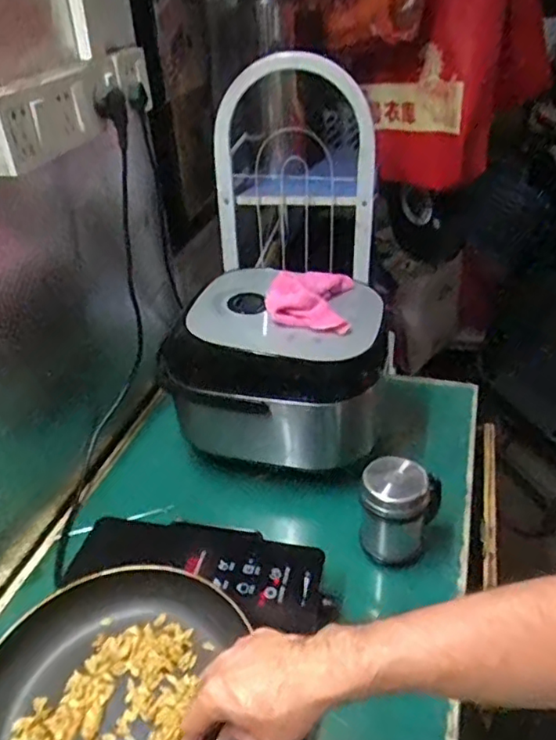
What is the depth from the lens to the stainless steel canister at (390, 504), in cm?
79.2
